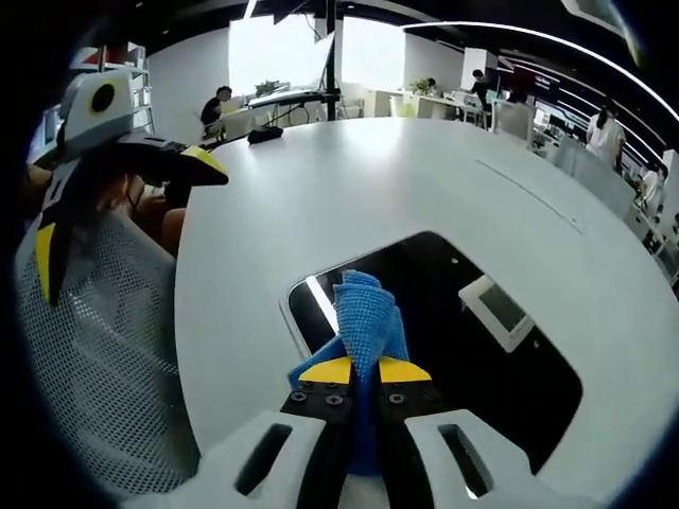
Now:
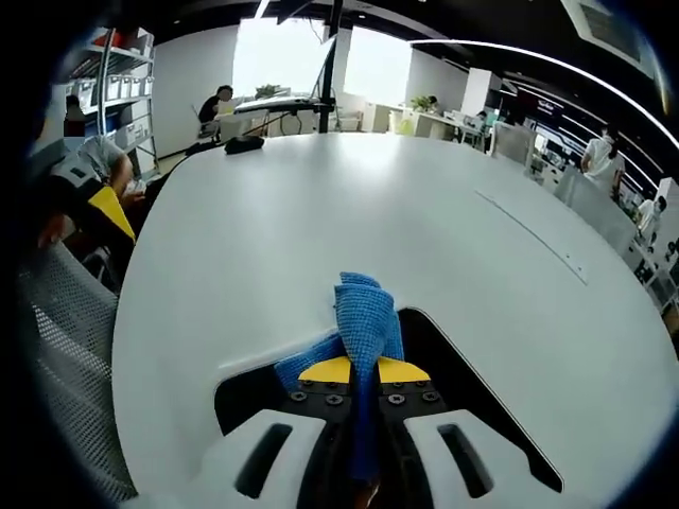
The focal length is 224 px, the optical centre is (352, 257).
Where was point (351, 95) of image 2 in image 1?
[349, 84]
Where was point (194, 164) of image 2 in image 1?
[220, 156]
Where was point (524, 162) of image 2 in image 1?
[526, 137]
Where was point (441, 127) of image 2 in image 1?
[442, 108]
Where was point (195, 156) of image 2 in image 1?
[219, 149]
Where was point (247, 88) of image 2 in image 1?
[246, 87]
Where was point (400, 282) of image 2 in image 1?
[421, 222]
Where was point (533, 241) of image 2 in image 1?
[530, 199]
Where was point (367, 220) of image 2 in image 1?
[389, 183]
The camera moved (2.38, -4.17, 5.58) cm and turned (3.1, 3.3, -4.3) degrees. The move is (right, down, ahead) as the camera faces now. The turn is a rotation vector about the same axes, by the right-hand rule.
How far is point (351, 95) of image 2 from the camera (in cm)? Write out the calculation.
In image 1: (349, 84)
Lens distortion: too large to triangulate
Depth: about 395.0 cm
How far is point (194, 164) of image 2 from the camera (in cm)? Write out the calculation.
In image 1: (220, 156)
Lens distortion: too large to triangulate
Depth: about 38.4 cm
